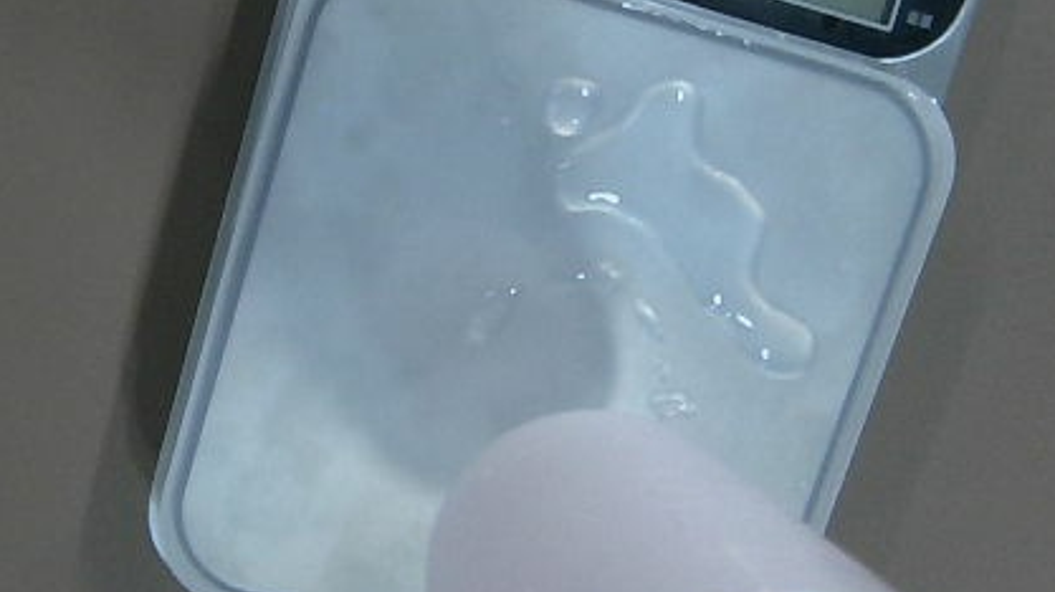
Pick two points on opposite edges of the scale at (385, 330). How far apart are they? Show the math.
Physical size ≈ 14.5 cm
Edges: (252, 114), (912, 289)
Size in the image = √((912 - 252)² + (289 - 114)²) = 683 px
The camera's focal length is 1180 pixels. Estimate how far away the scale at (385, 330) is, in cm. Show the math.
Depth = focal length × physical size / size in the image = 1180 × 14.5 / 683 = 25.1 cm
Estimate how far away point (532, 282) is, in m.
0.241
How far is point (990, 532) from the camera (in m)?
0.305
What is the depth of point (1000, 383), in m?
0.297
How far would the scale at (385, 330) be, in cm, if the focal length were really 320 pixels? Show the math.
Depth = focal length × physical size / size in the image = 320 × 14.5 / 683 = 6.8 cm
